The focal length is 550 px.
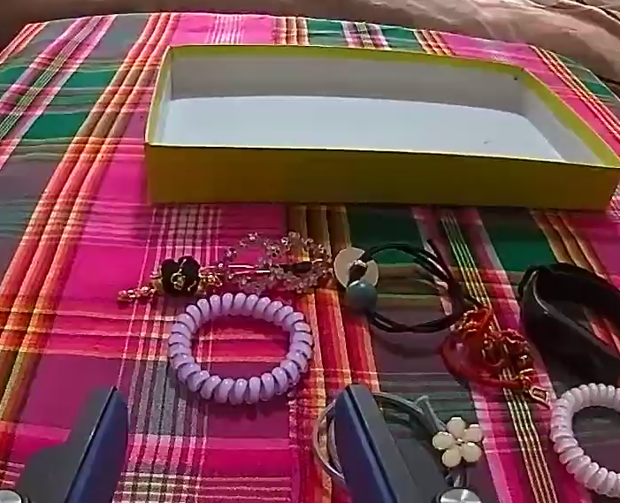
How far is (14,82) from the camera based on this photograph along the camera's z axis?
35.7 centimetres

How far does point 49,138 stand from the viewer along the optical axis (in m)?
0.307

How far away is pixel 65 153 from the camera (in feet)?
0.960

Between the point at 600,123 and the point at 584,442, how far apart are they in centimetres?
33.5

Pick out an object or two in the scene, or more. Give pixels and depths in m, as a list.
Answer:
- empty yellow box (384, 179): 0.272 m

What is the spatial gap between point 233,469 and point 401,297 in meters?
0.107

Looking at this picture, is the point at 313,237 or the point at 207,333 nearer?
the point at 207,333

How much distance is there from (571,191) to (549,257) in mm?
54

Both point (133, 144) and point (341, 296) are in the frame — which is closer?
point (341, 296)

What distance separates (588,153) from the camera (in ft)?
1.069

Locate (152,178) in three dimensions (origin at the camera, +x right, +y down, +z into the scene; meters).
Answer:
(-0.076, -0.036, 0.254)

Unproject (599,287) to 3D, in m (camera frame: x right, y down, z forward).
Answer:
(0.140, 0.017, 0.236)

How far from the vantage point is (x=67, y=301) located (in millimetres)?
209

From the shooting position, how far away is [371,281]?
23.6 cm

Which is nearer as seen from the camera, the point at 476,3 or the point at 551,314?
the point at 551,314

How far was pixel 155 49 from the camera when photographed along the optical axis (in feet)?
1.424

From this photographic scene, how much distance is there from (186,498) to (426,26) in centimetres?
84.4

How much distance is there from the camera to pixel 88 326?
202 millimetres
